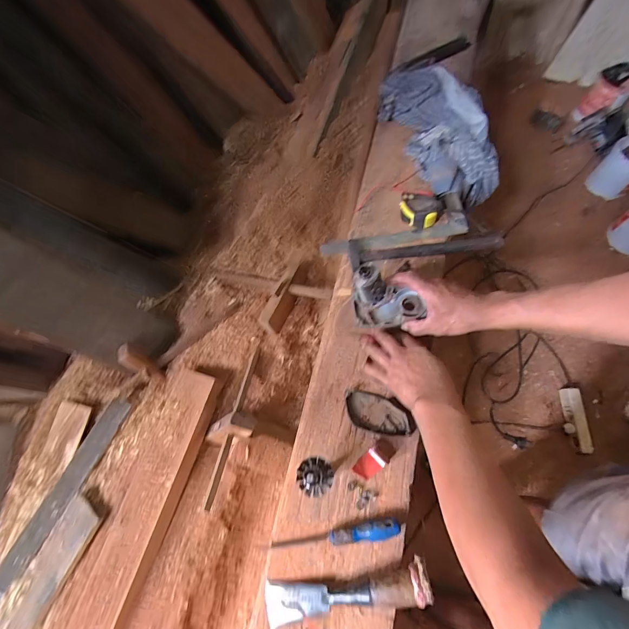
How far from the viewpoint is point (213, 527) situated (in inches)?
27.36

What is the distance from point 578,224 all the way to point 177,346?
1711 millimetres

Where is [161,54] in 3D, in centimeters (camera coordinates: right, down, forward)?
(-42.5, -72.3, 95.9)

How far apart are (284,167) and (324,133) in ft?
0.548

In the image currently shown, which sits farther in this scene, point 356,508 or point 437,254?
point 437,254

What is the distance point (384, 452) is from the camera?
569mm

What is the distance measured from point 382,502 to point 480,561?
27.6 cm

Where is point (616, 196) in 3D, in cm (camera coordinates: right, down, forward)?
(130.2, -50.8, 148.8)

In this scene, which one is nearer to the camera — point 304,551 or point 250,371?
point 304,551

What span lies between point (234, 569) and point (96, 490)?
1.111 ft

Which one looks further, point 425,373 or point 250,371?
point 250,371

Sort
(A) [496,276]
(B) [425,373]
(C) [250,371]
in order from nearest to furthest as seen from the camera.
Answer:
(B) [425,373] < (C) [250,371] < (A) [496,276]

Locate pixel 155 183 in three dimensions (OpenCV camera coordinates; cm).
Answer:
(-50.5, -41.6, 109.6)

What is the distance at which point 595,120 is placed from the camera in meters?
1.584

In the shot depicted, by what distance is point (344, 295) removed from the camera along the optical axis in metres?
0.681

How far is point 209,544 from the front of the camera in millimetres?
683

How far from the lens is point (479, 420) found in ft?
4.133

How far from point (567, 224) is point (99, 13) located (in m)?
1.815

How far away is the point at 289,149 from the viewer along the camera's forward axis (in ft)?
3.517

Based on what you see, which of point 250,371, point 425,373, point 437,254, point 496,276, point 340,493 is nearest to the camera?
point 425,373

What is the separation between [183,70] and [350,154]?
1.762ft

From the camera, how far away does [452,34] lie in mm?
1140

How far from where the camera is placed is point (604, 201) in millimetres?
1494
